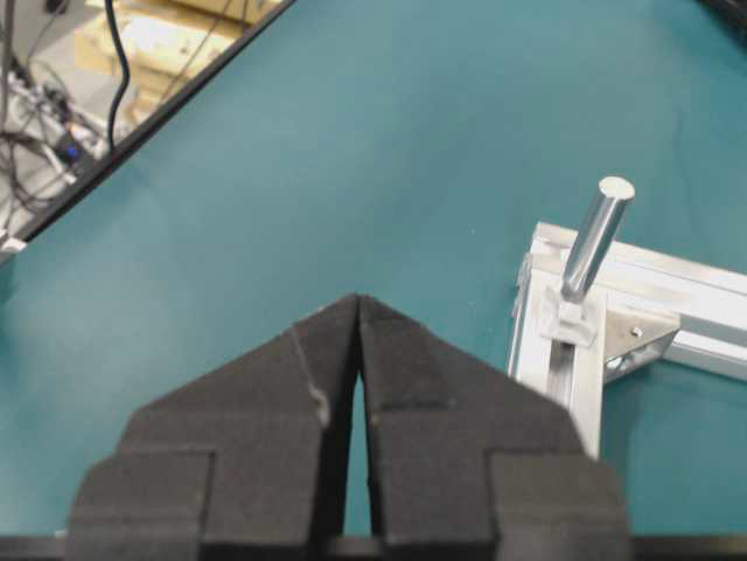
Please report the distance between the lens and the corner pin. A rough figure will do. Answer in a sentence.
The distance between the lens and the corner pin is 10 inches.
